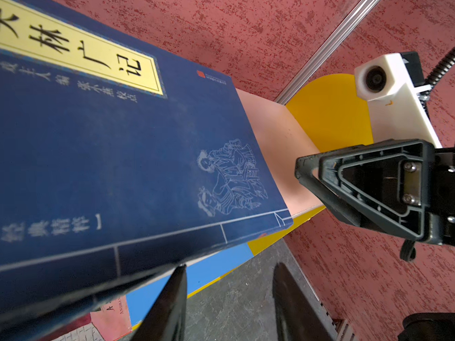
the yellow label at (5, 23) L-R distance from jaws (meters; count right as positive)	-0.10
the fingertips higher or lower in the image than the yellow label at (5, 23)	lower
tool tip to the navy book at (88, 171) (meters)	0.07
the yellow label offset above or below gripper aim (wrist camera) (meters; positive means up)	0.09
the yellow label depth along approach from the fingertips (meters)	0.05
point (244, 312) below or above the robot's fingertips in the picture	below
